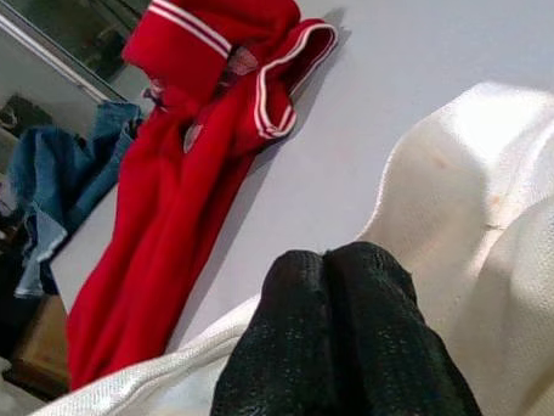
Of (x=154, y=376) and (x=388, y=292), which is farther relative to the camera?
(x=154, y=376)

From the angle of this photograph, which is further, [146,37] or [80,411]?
[146,37]

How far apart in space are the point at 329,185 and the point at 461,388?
0.187 metres

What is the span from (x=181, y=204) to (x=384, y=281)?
0.232 metres

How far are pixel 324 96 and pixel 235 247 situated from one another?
113 millimetres

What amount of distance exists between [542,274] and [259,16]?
29.8cm

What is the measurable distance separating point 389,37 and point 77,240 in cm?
51.2

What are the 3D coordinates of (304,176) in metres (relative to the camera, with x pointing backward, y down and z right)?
(-0.271, -0.017, 0.015)

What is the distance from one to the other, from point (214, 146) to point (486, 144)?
0.193 meters

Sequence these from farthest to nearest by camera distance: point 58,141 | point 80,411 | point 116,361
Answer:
point 58,141 → point 116,361 → point 80,411

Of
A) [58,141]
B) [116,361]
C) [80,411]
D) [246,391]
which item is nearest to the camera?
[246,391]

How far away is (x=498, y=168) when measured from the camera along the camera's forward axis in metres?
0.146

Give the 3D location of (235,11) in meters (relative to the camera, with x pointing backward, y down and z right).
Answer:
(-0.338, -0.135, -0.029)

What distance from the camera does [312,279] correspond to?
0.079m

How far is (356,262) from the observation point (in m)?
0.086

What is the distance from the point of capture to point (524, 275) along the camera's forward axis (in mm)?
97

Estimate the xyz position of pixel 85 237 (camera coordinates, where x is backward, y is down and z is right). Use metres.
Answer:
(-0.623, 0.038, -0.244)

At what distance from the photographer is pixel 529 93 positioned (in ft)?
0.506

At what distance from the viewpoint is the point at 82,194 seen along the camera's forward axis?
2.249 ft

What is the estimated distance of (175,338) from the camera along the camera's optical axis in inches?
10.83

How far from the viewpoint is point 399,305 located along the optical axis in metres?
0.070

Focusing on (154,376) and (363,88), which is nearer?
(154,376)

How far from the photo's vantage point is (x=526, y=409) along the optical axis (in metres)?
0.093
